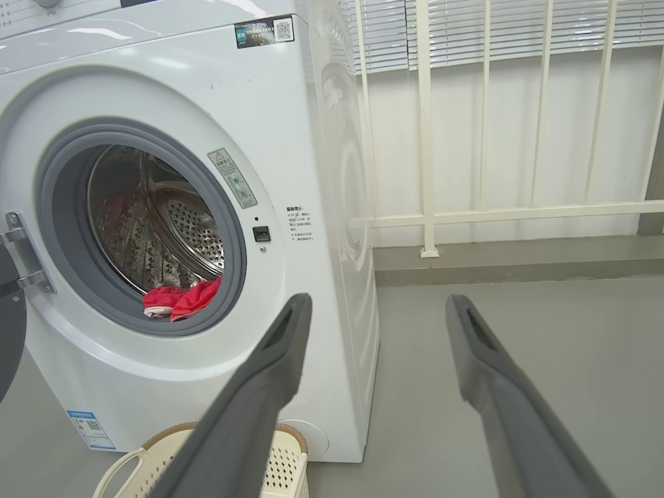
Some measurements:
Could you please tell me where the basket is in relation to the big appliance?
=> In front of the washing machine
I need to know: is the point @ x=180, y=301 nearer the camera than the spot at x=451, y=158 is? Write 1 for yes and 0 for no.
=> 1
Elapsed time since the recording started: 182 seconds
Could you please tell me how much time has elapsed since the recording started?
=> 182 seconds
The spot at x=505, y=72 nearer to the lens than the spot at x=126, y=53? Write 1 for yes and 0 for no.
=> 0
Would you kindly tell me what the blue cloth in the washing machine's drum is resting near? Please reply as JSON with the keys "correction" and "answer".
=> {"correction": "The cloth is red with a bit of white, not blue.", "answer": "It is resting near the front opening of the drum, at the bottom."}
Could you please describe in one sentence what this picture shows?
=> A gripper's two dark fingers reach toward an open white front-loading washing machine with red fabric inside, with a pale basket on the grey floor in front and a white railing behind.
